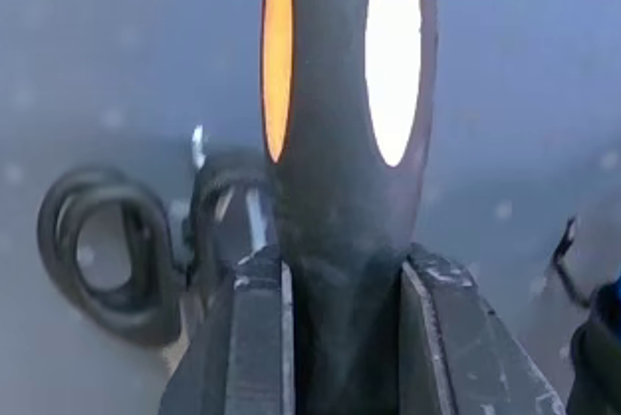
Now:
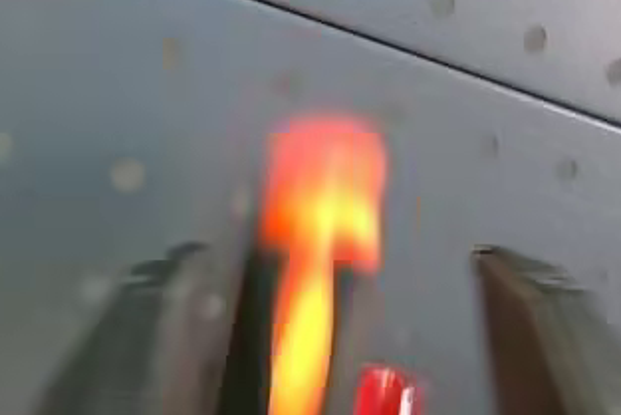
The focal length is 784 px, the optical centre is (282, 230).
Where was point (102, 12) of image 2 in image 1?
out of view
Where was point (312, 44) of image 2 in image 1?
out of view
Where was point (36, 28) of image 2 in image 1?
out of view
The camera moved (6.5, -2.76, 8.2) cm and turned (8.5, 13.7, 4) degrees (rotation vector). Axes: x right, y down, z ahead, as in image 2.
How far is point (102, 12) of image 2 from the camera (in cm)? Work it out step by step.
In image 1: out of view, so can't triangulate
Estimated depth ~ 13.6 cm
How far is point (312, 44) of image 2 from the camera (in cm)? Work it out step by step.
In image 1: out of view, so can't triangulate
Estimated depth ~ 15.1 cm
